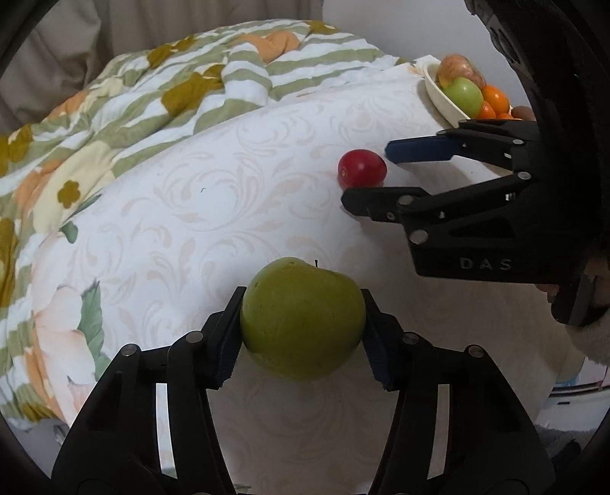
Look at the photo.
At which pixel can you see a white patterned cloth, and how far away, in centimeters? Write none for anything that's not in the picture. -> column 213, row 213, 14 centimetres
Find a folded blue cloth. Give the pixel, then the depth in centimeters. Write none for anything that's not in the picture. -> none
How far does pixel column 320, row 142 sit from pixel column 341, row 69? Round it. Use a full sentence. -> A straight line from pixel column 341, row 69 to pixel column 320, row 142 would be 56 centimetres long.
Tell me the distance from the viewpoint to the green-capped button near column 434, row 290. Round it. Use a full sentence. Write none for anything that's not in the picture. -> none
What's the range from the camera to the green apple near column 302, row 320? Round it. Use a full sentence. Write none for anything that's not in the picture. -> In this image, the depth of the green apple near column 302, row 320 is roughly 7 centimetres.
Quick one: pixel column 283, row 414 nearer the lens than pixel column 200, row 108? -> Yes
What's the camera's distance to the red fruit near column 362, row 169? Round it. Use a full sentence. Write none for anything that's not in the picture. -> From the lens, the red fruit near column 362, row 169 is about 14 centimetres away.
